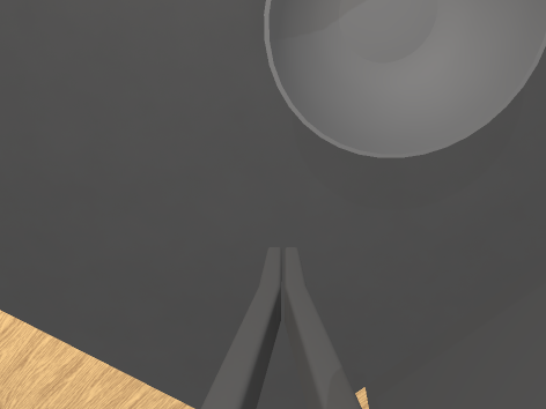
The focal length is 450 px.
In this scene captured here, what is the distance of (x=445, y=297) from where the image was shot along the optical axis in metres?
0.46

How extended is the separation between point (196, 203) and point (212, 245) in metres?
0.05

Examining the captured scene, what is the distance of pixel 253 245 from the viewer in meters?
0.43

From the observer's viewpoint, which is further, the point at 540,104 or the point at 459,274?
the point at 459,274

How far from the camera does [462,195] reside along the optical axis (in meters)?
0.40

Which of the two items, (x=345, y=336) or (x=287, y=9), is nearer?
(x=287, y=9)

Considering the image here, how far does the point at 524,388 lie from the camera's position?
612mm

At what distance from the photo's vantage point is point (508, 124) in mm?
368

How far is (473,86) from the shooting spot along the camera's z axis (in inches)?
12.48

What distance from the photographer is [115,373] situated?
1.66 m

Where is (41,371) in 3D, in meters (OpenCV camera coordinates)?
(-0.839, 0.605, 1.662)

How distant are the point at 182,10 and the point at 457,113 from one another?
0.693 feet

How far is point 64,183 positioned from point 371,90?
27.6 centimetres

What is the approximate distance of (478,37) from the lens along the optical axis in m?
0.32

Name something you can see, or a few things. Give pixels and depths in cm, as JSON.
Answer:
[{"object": "bowl", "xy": [404, 56], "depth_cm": 33.9}]

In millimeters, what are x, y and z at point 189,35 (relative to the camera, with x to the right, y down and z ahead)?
(-63, -127, 339)

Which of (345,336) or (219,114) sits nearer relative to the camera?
(219,114)

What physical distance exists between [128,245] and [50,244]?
76 mm
